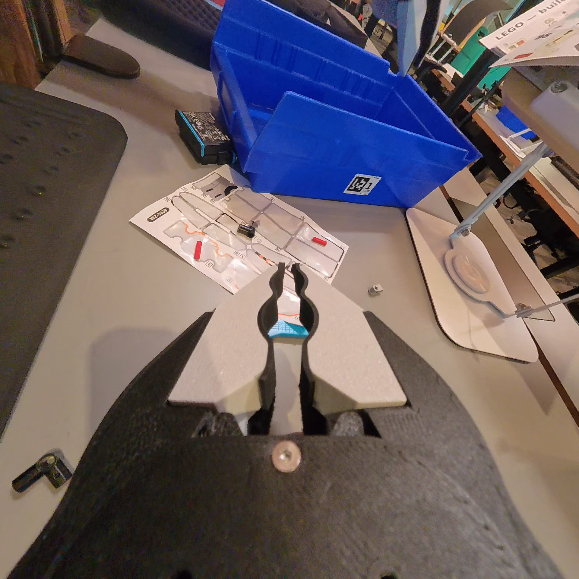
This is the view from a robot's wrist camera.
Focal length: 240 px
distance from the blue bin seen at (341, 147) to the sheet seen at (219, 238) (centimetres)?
15 centimetres
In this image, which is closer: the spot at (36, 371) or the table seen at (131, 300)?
the spot at (36, 371)
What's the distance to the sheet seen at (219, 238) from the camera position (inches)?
9 inches
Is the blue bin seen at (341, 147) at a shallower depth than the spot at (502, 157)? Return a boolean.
true
